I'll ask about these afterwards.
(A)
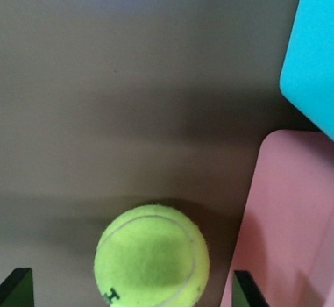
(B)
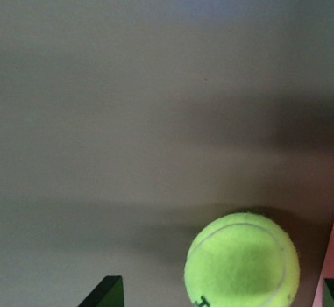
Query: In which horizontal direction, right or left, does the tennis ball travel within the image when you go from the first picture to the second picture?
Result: Right.
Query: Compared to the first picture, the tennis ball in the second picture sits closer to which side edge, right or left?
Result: Right.
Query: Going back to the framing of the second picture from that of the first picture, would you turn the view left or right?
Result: Left.
